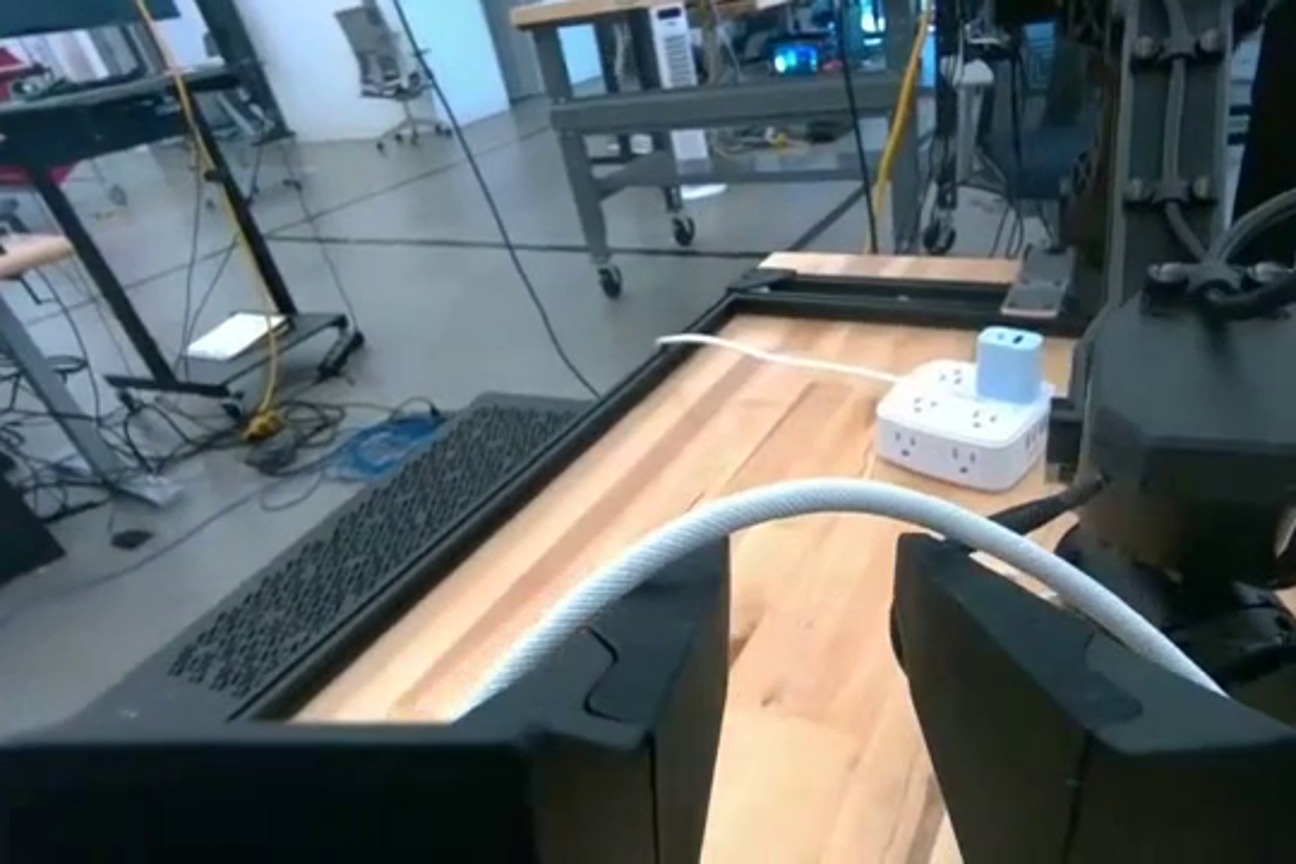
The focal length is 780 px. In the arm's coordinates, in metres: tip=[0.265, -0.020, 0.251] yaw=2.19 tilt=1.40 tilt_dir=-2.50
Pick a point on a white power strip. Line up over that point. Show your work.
White power strip: at (966, 440)
Where the gripper would land: below the picture
Offset right in the picture ≈ 0.114 m
Offset up in the picture ≈ 0.378 m
Picture right, in the arm's axes = (cos(yaw), sin(yaw)) = (cos(2.19), sin(2.19)) = (-0.580, 0.814)
Picture up, in the arm's axes = (-sin(yaw), cos(yaw)) = (-0.814, -0.580)
Move = offset right × picture right + offset up × picture up = 0.114 × (-0.580, 0.814) + 0.378 × (-0.814, -0.580) = (-0.374, -0.126) m
Target = tip + move = (0.265, -0.020) + (-0.374, -0.126) = (-0.109, -0.146) m
Distance to move = √((-0.374)² + (-0.126)²) = 0.395 m
Lined up before moving (within 0.02 m)? 0.395 ≥ 0.02, so no
